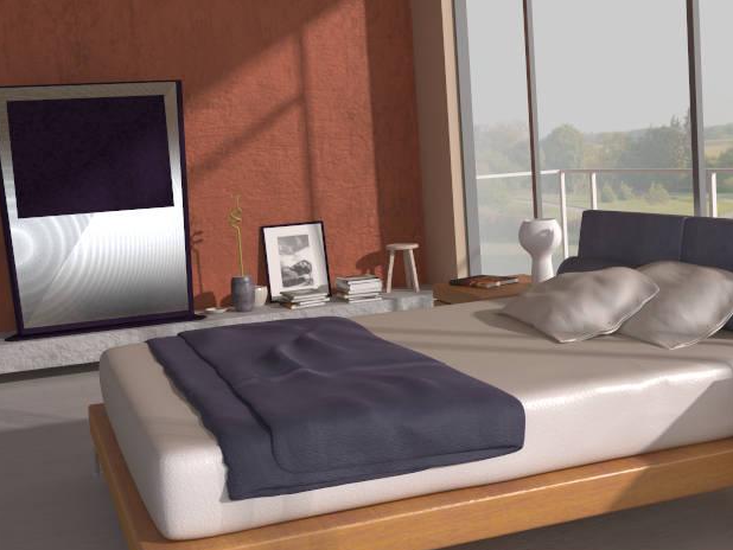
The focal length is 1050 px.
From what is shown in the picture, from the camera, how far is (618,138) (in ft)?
76.8

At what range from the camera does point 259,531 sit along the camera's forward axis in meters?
2.90

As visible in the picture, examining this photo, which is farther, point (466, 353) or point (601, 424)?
point (466, 353)

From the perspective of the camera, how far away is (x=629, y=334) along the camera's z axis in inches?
152

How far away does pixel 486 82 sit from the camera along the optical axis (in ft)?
79.7

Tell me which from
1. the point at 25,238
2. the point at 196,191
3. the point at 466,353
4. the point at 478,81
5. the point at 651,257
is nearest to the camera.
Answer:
the point at 466,353

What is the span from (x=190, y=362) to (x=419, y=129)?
434 cm

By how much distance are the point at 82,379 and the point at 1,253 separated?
1.08 meters

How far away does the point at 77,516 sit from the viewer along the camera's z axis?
4.09m

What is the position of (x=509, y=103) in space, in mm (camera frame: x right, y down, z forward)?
(3317, -3977, 24186)

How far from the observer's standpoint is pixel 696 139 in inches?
191

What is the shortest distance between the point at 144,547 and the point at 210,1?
5213 millimetres

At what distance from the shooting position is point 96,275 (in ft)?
22.3

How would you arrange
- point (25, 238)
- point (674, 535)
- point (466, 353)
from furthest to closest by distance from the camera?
point (25, 238)
point (466, 353)
point (674, 535)

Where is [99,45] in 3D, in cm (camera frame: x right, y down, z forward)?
(-180, -155, 712)

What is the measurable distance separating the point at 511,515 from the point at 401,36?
534 cm

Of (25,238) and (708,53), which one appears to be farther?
(708,53)

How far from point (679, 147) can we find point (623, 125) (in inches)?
52.3

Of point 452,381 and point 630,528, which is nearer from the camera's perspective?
point 452,381

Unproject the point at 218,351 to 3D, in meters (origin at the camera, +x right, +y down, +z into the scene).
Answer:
(-0.56, 0.29, 4.03)

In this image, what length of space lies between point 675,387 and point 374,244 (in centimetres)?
471

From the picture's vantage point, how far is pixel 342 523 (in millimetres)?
2911

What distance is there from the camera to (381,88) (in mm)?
7778
